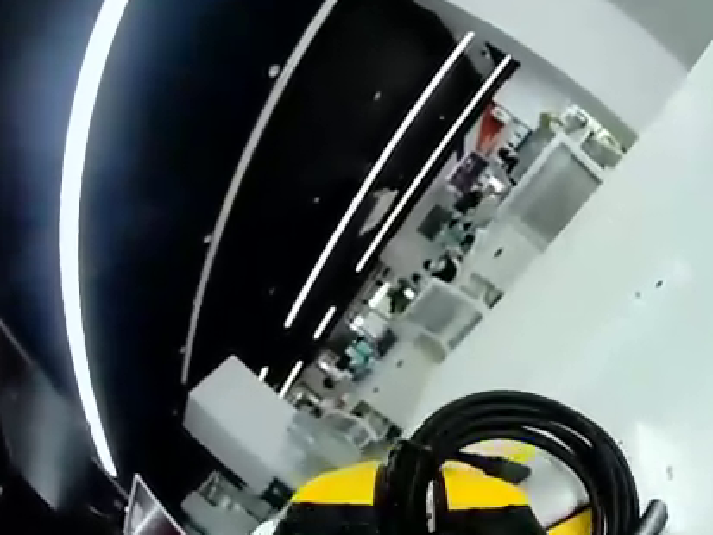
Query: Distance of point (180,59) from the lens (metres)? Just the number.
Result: 1.91
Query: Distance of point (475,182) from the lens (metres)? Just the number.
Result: 4.82
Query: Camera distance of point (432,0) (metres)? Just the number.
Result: 2.34
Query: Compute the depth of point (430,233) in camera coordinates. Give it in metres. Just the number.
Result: 5.04
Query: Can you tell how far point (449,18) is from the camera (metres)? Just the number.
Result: 2.58
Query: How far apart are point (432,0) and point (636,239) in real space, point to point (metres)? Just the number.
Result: 2.88
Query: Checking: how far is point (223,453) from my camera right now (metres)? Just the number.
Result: 4.14
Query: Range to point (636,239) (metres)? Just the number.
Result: 0.42
